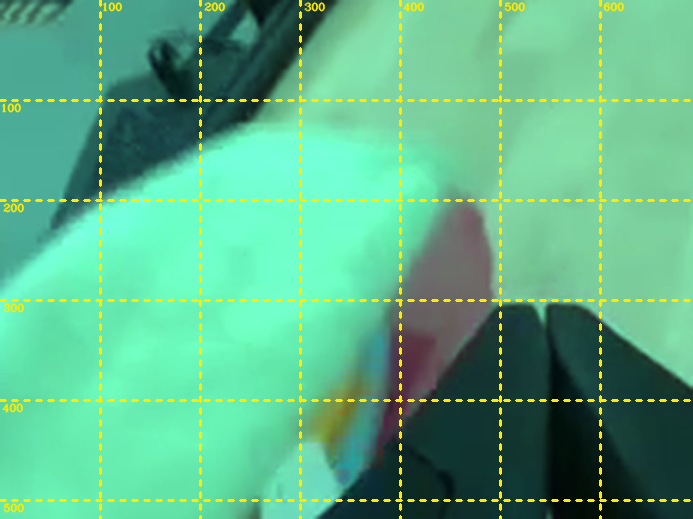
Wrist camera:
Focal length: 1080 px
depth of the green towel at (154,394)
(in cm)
It's roughly 29.4 centimeters from the lens.
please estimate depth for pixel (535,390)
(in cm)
The depth is 8.4 centimeters.
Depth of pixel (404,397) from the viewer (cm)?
Around 35.5 centimeters.
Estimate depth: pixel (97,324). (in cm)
Its depth is about 31.0 centimeters.
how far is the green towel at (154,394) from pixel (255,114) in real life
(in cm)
I get 33.9 centimeters.
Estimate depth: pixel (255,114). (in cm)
I'd say 61.2 centimeters.
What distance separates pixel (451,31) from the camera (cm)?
Maybe 61.5 centimeters.
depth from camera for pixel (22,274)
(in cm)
32.2 centimeters.
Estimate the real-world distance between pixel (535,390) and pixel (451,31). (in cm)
55.2 centimeters
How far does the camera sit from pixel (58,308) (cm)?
Roughly 31.2 centimeters from the viewpoint.
